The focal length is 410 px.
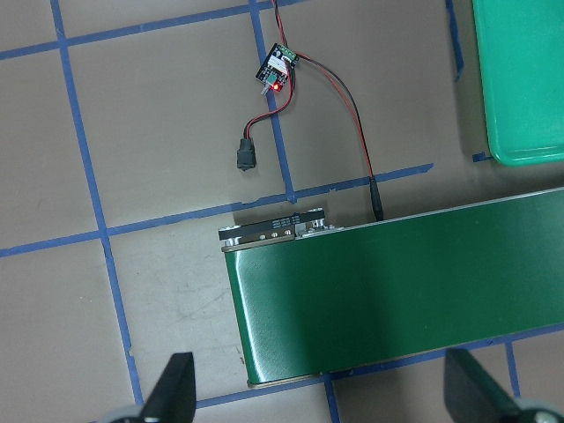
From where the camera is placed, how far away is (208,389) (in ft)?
1.709

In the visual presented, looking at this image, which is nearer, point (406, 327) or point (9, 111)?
point (406, 327)

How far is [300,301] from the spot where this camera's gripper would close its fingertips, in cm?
28.5

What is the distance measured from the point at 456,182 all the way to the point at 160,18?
0.423m

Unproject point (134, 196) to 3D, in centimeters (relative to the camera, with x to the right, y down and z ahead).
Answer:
(-18.7, -2.0, 51.0)

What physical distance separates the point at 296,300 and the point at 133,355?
9.21 inches

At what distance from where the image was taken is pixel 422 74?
0.515 meters

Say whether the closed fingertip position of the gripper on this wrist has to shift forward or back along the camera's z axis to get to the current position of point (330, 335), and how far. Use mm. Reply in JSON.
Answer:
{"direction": "forward", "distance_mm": 285}

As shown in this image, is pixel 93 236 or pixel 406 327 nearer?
pixel 406 327

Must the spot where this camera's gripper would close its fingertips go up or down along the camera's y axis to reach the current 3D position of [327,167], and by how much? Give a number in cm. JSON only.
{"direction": "up", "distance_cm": 11.5}

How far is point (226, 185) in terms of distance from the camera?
0.513 meters

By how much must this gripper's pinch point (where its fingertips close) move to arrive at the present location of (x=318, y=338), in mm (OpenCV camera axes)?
(25, 79, 284)

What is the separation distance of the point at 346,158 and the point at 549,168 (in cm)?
26.3

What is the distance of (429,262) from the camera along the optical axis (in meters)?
0.448

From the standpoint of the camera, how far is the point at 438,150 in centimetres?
51.9

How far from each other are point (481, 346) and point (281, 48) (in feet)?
1.498

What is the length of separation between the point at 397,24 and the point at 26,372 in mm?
641

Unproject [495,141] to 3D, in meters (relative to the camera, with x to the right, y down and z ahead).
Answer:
(0.256, -0.087, 0.496)

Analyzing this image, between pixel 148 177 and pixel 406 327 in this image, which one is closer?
pixel 406 327

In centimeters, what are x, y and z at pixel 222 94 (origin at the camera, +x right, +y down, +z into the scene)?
(-7.7, -14.8, 50.9)

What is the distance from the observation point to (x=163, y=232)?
0.513 m

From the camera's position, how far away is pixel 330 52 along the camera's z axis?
1.678ft

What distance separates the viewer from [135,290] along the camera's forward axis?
1.687 ft

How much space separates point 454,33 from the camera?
0.515m

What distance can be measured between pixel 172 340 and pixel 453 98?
470 millimetres
